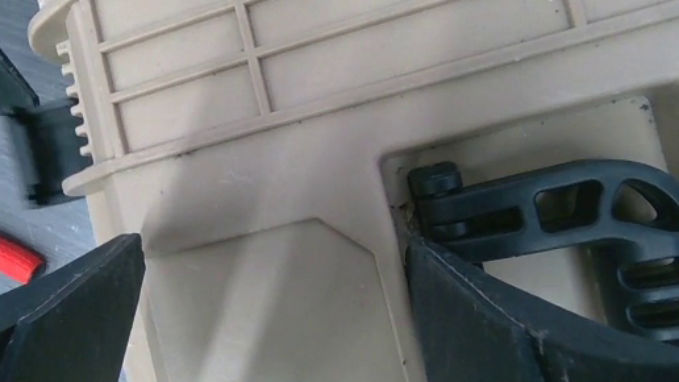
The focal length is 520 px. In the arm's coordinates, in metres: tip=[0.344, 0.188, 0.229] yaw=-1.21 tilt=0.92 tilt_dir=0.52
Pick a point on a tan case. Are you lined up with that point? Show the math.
Tan case: at (279, 34)
Spot straight below the gripper: (272, 246)
Offset right in the image ~ 0.003 m
Offset up in the image ~ 0.061 m
Image right, in the arm's axes = (cos(yaw), sin(yaw)) = (cos(-1.21), sin(-1.21)) = (0.353, -0.936)
Image up, in the arm's axes = (-sin(yaw), cos(yaw)) = (0.936, 0.353)
Move = offset right * image right + offset up * image up = 0.003 * (0.353, -0.936) + 0.061 * (0.936, 0.353) = (0.058, 0.019) m
Target = tip + move = (0.344, 0.188) + (0.058, 0.019) = (0.402, 0.207) m
Length of the move = sqrt(0.058**2 + 0.019**2) = 0.061 m
Lined up (within 0.02 m)? 0.061 >= 0.02, so no
